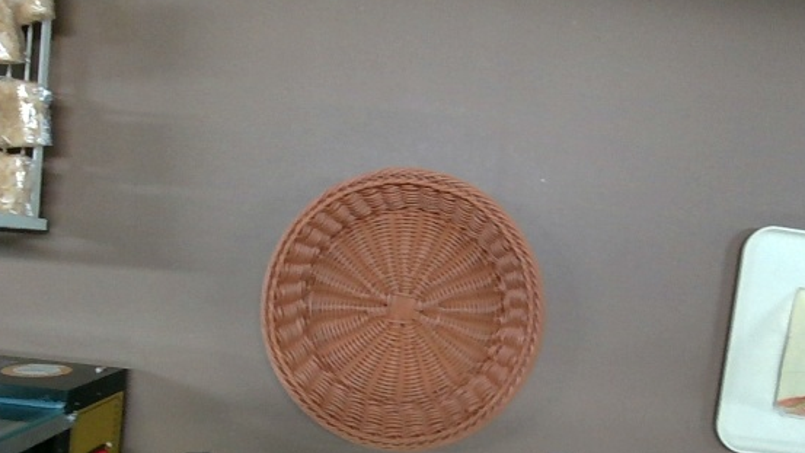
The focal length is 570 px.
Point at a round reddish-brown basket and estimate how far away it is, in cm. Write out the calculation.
Pixel: (403, 286)
Edge pixels: (262, 309), (542, 309)
Span in pixels = 542 - 262 = 280 px
Actual span ≈ 29.0 cm
Distance from the camera = focal length × actual span / span in pixels = 570 × 29.0 / 280 = 59.0 cm
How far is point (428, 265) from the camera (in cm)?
62.6
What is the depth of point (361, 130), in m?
0.63
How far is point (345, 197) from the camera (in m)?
0.59
